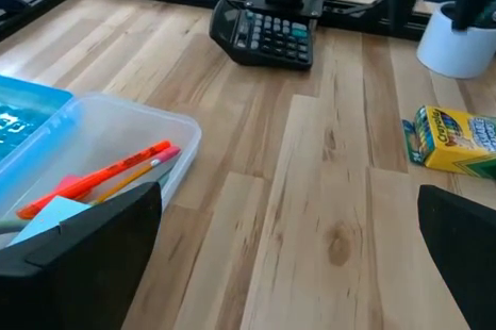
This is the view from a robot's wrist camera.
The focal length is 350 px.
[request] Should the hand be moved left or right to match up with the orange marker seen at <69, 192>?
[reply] left
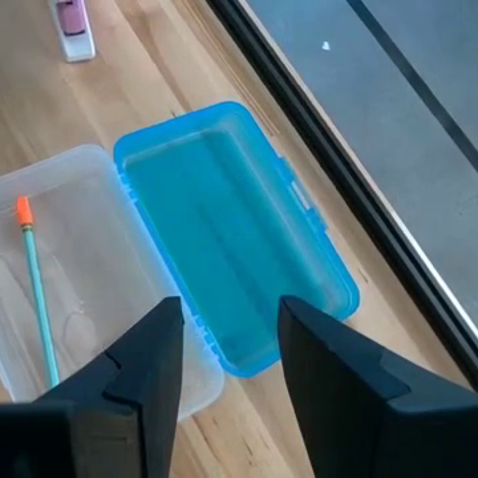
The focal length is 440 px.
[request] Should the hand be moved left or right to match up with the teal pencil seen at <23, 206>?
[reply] left
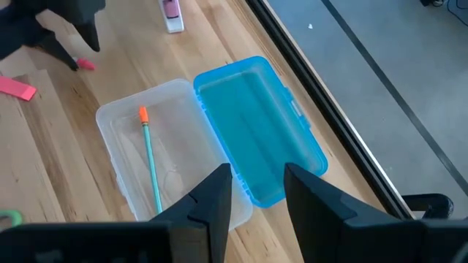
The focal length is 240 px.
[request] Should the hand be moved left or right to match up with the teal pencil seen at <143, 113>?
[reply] left
